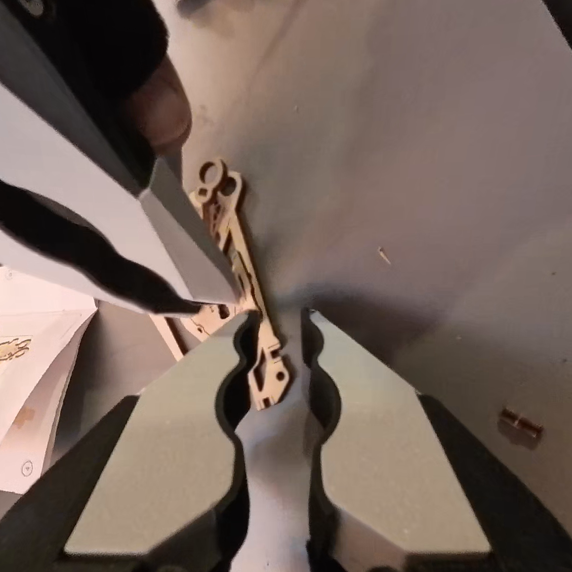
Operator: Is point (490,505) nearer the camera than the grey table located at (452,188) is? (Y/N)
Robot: Y
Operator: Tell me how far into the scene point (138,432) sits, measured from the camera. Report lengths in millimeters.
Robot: 80mm
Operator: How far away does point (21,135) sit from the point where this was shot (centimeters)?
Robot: 9.2cm
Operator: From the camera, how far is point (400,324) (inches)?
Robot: 5.6in
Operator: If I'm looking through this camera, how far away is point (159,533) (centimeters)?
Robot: 5.9cm
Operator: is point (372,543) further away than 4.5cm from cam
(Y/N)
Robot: Y
